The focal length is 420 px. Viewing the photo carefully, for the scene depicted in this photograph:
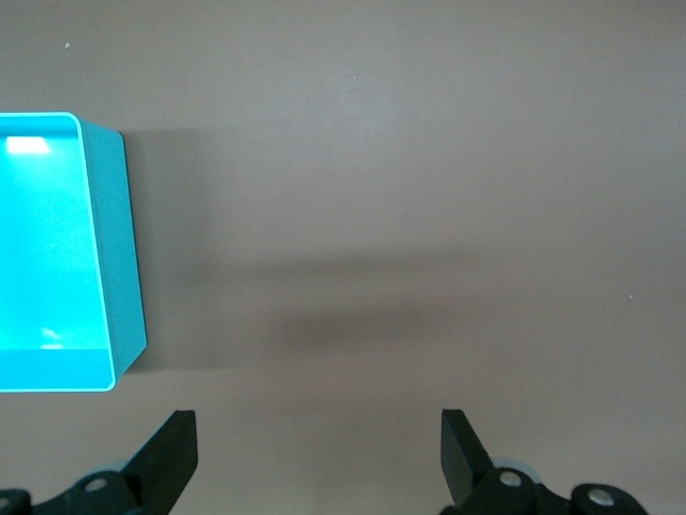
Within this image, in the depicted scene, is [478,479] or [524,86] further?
[524,86]

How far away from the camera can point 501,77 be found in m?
0.51

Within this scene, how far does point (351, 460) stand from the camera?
0.63 metres

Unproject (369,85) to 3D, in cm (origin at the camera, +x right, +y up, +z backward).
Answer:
(2.8, 21.9, -51.4)

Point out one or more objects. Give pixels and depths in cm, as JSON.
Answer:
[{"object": "bin", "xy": [120, 258], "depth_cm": 51.7}]

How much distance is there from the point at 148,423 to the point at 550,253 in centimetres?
63.3

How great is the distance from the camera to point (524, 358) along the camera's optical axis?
59.2 centimetres

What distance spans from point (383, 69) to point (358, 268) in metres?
0.26

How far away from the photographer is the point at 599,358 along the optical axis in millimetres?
591

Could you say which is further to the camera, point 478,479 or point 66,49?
point 66,49

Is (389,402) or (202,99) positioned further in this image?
(389,402)

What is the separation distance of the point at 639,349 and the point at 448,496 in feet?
1.18

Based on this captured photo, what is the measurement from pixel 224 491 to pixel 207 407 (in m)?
0.15

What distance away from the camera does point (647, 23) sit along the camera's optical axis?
49.5cm

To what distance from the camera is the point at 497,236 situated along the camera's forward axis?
554 millimetres

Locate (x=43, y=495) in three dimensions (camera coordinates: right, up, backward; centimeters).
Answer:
(-48.0, -36.8, -65.4)

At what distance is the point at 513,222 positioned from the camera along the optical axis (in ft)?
1.80

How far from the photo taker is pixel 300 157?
535 mm
